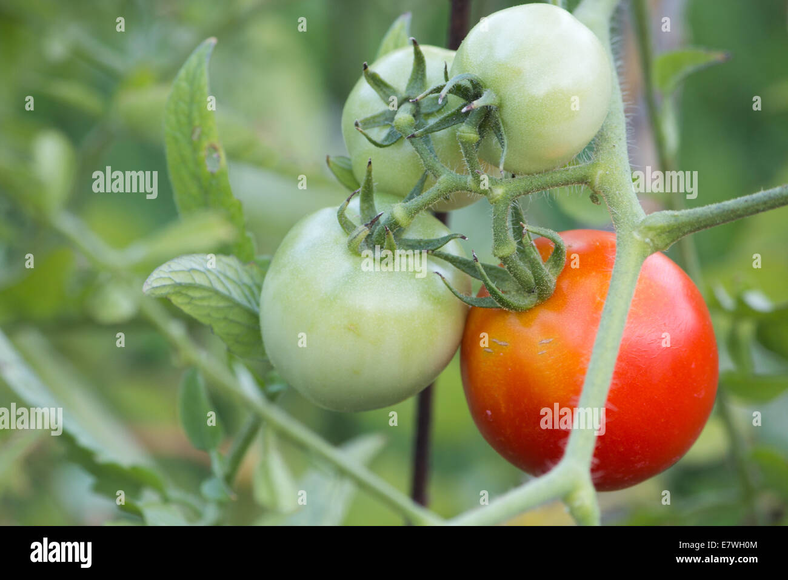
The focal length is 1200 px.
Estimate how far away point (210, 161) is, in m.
0.312
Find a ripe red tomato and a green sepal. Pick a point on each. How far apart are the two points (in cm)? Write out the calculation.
Ripe red tomato: at (562, 357), depth ~ 28.3 cm
Green sepal: at (473, 272), depth ~ 28.2 cm
Offset across the image ~ 2.9 cm
Depth offset = 28.3 - 28.2 = 0.1 cm
Distance = sqrt(offset across the image**2 + depth offset**2) = sqrt(2.9**2 + 0.1**2) = 2.9 cm
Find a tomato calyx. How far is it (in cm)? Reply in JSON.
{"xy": [517, 266], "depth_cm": 27.9}
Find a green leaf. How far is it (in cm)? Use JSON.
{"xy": [200, 148], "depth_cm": 31.2}
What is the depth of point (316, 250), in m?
0.280
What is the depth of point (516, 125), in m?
0.271
